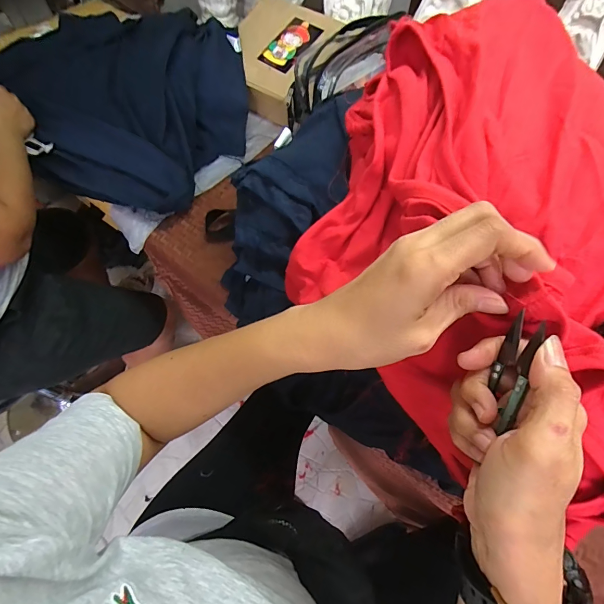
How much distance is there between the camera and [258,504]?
51.1cm

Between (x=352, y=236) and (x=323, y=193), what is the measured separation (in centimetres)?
7.0

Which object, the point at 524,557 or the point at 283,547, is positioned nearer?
the point at 524,557

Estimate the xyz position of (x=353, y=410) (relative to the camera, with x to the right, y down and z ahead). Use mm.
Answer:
(58, 124, 403)

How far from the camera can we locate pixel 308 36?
75.9cm

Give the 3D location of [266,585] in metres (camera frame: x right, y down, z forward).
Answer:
(-0.036, 0.286, 0.343)

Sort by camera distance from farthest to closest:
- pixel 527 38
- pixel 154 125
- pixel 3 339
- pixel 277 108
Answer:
pixel 277 108 > pixel 154 125 > pixel 3 339 > pixel 527 38

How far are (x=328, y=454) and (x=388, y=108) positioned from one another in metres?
0.991

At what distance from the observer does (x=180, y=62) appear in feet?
2.290

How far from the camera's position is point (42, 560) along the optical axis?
186 millimetres

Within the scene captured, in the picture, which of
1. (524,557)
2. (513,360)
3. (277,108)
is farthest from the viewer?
(277,108)

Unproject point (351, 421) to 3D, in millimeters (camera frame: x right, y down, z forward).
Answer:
(57, 140, 409)

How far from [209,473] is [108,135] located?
0.616 m

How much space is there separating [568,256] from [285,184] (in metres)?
0.273

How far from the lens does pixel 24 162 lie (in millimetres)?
598

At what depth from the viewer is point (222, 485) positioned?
1.739ft

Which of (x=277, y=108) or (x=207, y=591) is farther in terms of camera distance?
(x=277, y=108)

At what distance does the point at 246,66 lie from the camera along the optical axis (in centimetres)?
74.6

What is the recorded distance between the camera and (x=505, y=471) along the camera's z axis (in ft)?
0.586

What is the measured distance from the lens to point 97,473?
24.8 centimetres

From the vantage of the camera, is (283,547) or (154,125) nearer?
(283,547)

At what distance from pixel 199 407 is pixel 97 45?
842mm

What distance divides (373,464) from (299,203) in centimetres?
53.1
